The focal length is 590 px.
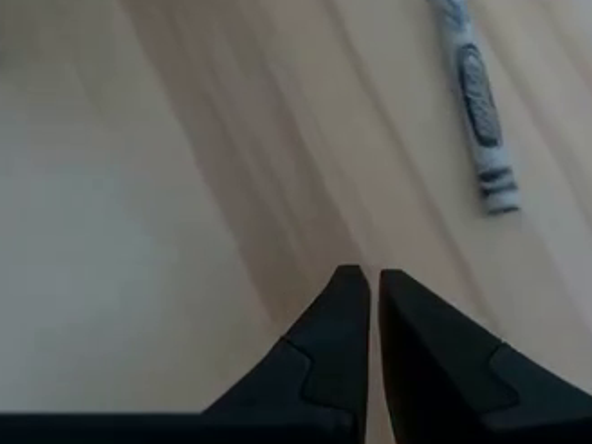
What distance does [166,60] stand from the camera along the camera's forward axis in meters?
0.154

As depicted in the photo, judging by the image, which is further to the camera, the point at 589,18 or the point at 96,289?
the point at 589,18

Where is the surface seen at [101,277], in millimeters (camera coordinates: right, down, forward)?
(-46, 13, 145)

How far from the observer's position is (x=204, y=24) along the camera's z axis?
0.156 metres

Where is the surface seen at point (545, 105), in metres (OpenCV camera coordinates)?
(0.070, -0.032, 0.160)

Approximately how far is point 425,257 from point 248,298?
0.151 ft

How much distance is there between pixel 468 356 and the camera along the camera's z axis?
7.1cm

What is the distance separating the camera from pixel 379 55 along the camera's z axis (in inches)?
6.23

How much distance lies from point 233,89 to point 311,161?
0.091ft

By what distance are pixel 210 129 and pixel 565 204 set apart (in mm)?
97

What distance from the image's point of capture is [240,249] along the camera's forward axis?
0.486 ft

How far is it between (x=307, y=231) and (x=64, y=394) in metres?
0.068

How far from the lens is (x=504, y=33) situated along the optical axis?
16.2 centimetres

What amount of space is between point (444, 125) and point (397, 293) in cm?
7.8

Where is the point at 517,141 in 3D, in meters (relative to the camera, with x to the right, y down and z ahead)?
(0.061, -0.022, 0.158)

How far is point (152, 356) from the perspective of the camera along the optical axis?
14.3cm

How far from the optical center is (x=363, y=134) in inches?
6.09

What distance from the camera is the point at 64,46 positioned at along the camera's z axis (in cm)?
15.2

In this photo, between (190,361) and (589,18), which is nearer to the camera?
(190,361)

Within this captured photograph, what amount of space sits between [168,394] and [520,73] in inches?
4.94
